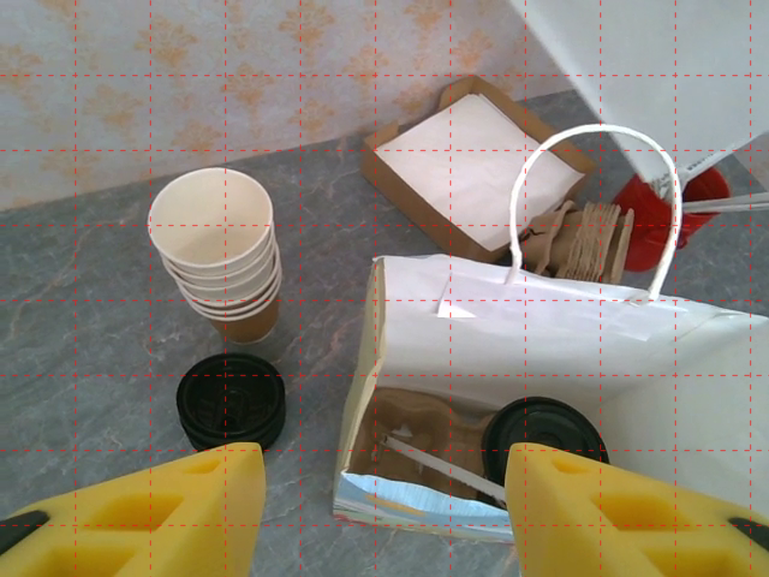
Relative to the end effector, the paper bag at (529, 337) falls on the right.
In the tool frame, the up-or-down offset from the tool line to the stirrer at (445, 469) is 21.3 cm down.
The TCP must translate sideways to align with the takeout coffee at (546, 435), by 11.8 cm right.
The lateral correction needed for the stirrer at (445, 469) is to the right.
